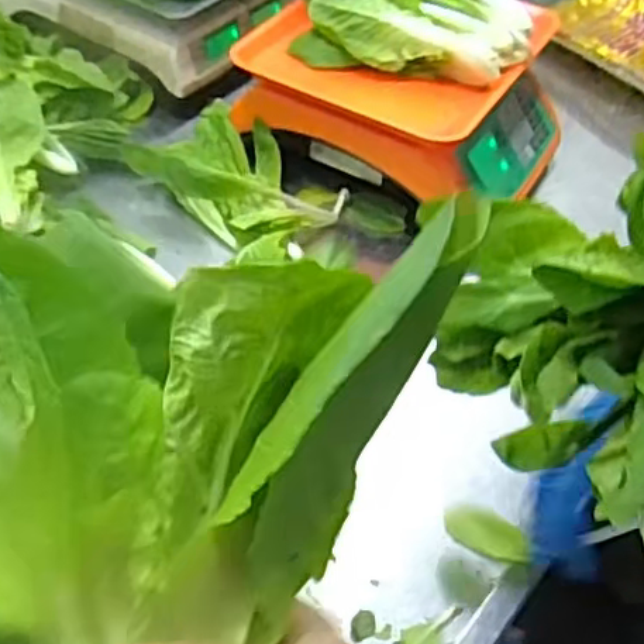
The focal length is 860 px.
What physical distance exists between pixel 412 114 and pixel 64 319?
0.529 meters

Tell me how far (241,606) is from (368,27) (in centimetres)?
62.0

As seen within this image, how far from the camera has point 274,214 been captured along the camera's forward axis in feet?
2.448

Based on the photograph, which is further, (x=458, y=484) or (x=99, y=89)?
(x=458, y=484)

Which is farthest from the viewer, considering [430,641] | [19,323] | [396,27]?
[396,27]

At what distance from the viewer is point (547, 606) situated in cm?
109.2

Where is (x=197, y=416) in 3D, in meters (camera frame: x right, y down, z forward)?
(-0.037, 0.028, 0.251)

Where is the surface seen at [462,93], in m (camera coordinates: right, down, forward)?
(0.124, -0.201, 0.784)

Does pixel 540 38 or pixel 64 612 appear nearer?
pixel 64 612

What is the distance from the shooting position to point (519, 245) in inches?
17.98

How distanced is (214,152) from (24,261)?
1.782 feet

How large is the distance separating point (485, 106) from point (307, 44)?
17.1 centimetres

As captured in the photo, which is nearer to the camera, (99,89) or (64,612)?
(64,612)

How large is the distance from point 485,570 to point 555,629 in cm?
58.5

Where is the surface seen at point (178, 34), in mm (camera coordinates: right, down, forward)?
(-142, -283, 853)

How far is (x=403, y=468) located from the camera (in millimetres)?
1008

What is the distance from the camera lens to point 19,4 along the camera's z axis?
3.050 feet

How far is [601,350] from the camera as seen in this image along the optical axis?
0.397 m

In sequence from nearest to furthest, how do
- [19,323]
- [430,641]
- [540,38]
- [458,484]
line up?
[19,323] → [430,641] → [540,38] → [458,484]

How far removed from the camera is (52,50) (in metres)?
0.895

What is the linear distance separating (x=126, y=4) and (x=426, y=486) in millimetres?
613

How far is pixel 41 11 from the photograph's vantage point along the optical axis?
923 millimetres

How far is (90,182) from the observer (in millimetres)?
813
